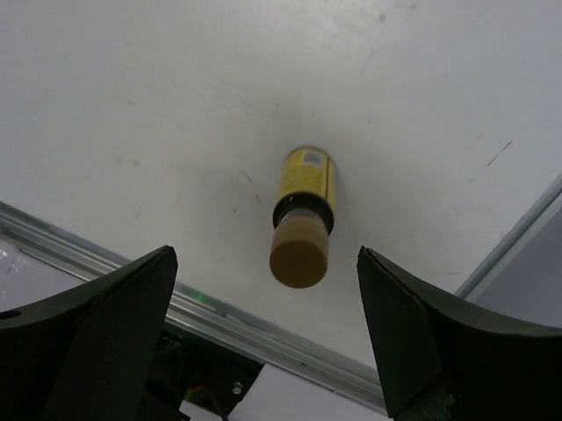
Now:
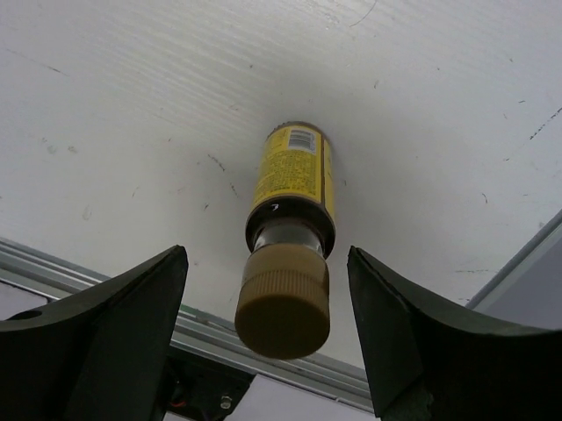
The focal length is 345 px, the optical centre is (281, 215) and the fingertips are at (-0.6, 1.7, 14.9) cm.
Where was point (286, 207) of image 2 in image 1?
[301, 199]
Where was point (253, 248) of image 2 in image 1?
[277, 228]
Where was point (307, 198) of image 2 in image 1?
[316, 194]
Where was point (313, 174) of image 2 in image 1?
[321, 180]
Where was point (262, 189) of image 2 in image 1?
[284, 189]
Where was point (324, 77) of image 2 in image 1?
[330, 115]
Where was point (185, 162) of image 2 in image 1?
[221, 175]
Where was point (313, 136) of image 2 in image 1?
[321, 157]
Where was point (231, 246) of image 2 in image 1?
[252, 244]
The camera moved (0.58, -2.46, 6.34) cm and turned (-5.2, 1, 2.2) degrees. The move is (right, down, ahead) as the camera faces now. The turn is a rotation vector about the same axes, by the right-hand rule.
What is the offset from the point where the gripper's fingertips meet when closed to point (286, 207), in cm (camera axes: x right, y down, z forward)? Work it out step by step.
In image 1: (301, 199)
Lens distortion: small
With the camera's turn undone = (301, 199) rotated by (5.2, -1, -2.2) degrees = (294, 167)
Shift in y = 167 - 207 = -40 px
Pixels from centre = 167 - 215 = -48 px
Depth = (focal length * move down - pixels from centre * move ahead) / shift = (345 * (-2.46) - (-48) * 6.34) / (-40) = (-848.7 - (-304.32)) / (-40) = -544.38 / (-40) = 13.6 cm
Right of the camera = (x - centre x) * depth / focal length = (286 - 281) * 13.6 / 345 = 0.2 cm
Down from the camera = (y - centre y) * depth / focal length = (207 - 215) * 13.6 / 345 = -0.3 cm
Offset = (right, down, depth) - fingertips = (0.2, -0.3, 13.6) - (-0.6, 1.7, 14.9) = (0.8, -2.0, -1.3) cm
Is that point where the fingertips would close? no
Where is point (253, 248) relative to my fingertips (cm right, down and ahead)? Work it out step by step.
In image 1: (277, 228)
Lens distortion: small
With the camera's turn undone = (277, 228) rotated by (5.2, -1, -2.2) degrees = (271, 197)
Shift in y = 197 - 248 = -51 px
Pixels from centre = 197 - 215 = -18 px
Depth = (focal length * move down - pixels from centre * move ahead) / shift = (345 * (-2.46) - (-18) * 6.34) / (-51) = (-848.7 - (-114.12)) / (-51) = -734.58 / (-51) = 14.4 cm
Right of the camera = (x - centre x) * depth / focal length = (253 - 281) * 14.4 / 345 = -1.2 cm
Down from the camera = (y - centre y) * depth / focal length = (248 - 215) * 14.4 / 345 = 1.4 cm
Offset = (right, down, depth) - fingertips = (-1.2, 1.4, 14.4) - (-0.6, 1.7, 14.9) = (-0.6, -0.3, -0.5) cm
Is that point where the fingertips would close? yes
